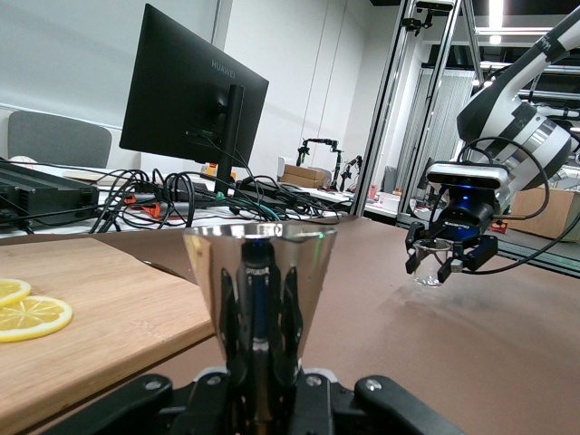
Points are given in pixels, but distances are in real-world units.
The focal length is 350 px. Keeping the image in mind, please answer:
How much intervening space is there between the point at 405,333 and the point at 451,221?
0.223 meters

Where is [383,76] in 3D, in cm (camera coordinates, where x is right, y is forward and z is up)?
(32.6, 125.9, 52.3)

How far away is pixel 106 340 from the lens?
0.786 feet

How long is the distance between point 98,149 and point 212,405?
7.078 feet

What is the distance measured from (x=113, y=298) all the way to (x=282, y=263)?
0.254 meters

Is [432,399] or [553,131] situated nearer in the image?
[432,399]

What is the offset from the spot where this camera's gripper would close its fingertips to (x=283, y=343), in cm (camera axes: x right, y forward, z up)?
(0.7, -5.9, 2.5)

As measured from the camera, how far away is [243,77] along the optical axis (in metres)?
1.103

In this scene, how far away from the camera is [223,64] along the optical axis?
100.1 cm

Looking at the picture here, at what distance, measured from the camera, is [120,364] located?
224 mm

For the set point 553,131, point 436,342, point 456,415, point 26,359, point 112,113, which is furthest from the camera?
point 112,113

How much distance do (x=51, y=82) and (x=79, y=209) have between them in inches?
78.70

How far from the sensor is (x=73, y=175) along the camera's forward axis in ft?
2.919

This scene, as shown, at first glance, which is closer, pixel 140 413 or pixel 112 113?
pixel 140 413

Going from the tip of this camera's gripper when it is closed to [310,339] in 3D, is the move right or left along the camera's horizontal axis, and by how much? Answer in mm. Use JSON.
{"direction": "right", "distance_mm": 27}

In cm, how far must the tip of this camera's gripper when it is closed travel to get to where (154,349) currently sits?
12.5

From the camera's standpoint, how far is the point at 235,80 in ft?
3.493

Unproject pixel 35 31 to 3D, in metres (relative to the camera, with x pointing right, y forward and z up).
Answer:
(-1.406, 1.904, 1.040)

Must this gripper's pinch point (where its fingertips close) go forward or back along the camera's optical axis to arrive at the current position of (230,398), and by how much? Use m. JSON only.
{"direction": "back", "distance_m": 0.051}

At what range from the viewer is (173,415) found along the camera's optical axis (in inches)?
4.11

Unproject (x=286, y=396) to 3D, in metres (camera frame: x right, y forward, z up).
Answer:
(-0.002, 0.110, -0.055)

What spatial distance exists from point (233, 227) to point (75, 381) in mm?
159

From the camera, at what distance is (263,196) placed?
112.2 centimetres

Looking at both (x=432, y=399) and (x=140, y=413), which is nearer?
(x=140, y=413)

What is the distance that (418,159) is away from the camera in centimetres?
186.5

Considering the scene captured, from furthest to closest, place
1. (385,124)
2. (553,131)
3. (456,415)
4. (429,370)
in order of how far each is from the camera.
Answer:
(385,124), (553,131), (429,370), (456,415)

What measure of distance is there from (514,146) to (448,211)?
138 mm
